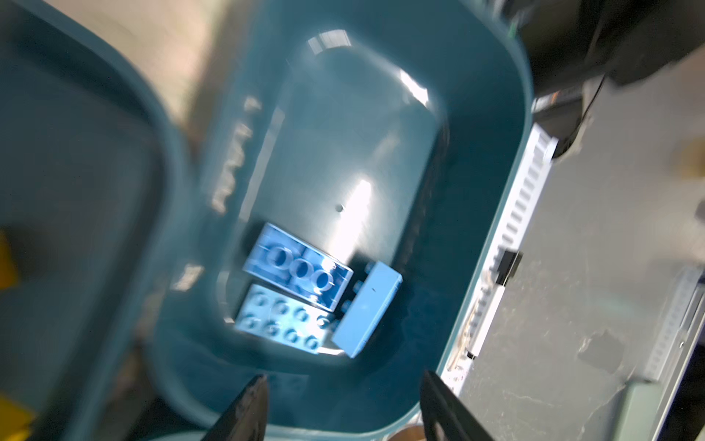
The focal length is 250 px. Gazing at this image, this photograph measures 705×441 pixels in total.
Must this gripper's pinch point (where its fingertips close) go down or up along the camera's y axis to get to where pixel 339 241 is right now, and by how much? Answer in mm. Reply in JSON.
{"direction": "up", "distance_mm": 49}

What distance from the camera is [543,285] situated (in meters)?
0.275

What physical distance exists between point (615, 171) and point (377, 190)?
0.308m

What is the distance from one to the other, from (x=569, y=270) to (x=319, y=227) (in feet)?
0.993

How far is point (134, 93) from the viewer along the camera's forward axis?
94 millimetres

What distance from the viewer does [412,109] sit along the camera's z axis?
0.188 m

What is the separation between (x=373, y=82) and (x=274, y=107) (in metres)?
0.073

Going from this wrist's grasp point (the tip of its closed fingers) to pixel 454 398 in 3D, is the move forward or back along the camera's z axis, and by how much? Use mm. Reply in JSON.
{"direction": "back", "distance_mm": 18}

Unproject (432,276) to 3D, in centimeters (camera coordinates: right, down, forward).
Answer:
(6.4, 2.5, 17.8)

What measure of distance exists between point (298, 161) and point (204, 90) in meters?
0.066

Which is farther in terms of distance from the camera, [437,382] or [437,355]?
[437,355]

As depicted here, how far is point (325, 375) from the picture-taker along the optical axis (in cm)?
17.9

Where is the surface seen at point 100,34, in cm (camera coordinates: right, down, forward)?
(-12.8, -10.2, 13.1)

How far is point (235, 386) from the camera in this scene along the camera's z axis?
136mm

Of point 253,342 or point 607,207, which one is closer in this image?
point 253,342

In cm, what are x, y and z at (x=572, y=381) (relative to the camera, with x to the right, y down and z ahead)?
(29.9, 17.1, 32.1)

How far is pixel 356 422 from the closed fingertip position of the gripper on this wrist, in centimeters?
7.5

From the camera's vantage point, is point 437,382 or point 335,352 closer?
point 437,382

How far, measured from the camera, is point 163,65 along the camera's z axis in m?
0.141

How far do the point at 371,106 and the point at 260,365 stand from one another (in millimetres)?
181

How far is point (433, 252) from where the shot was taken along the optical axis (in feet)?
0.601

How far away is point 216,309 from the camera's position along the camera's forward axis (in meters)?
0.160

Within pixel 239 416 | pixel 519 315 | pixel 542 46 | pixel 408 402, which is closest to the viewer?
pixel 239 416

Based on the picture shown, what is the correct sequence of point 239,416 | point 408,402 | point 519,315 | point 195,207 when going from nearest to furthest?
point 239,416
point 195,207
point 408,402
point 519,315

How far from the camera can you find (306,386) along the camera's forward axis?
162 mm

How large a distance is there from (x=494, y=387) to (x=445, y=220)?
0.684 ft

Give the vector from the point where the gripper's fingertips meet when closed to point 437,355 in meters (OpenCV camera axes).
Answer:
(0.060, 0.017, 0.061)
